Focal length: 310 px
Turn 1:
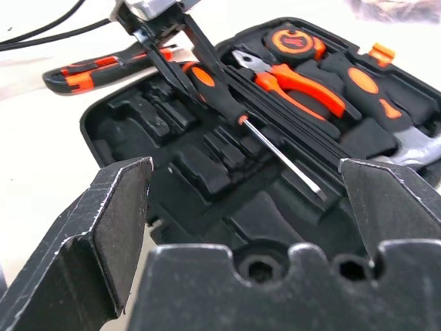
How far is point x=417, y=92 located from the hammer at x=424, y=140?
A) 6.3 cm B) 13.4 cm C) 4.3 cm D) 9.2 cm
A)

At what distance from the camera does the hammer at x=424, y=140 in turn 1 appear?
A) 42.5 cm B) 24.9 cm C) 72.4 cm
B)

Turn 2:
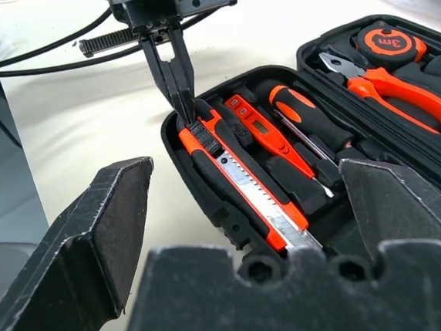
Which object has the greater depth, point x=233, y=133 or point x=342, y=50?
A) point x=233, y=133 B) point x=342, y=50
B)

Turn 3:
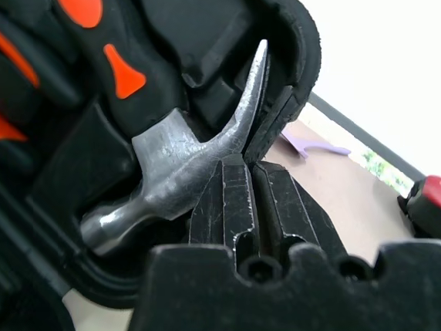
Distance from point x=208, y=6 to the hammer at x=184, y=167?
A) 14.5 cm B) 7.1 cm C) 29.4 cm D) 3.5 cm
B)

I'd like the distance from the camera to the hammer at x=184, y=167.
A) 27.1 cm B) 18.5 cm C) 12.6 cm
C)

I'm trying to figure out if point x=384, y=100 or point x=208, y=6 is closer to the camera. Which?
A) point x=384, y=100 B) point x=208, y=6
B)

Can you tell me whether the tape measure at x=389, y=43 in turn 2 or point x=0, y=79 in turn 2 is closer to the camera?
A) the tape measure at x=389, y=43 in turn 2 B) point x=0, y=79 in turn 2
A)

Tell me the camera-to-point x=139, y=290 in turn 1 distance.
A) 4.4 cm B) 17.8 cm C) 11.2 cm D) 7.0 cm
A)

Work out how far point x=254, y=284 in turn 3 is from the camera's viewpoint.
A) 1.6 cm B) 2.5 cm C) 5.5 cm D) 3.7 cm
C)

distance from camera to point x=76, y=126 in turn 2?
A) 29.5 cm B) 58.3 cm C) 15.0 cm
A)

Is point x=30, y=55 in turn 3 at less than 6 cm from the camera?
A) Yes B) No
B)

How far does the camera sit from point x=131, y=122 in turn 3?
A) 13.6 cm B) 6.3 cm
A)

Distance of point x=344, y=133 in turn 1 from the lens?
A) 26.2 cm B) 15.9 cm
A)

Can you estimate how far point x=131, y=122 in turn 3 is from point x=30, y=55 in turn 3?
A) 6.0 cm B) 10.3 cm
A)

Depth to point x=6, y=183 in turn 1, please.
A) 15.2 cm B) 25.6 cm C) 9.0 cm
B)

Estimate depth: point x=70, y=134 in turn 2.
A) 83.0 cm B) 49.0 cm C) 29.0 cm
C)

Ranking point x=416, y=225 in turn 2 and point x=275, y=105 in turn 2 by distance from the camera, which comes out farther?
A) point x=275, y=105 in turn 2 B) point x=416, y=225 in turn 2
A)

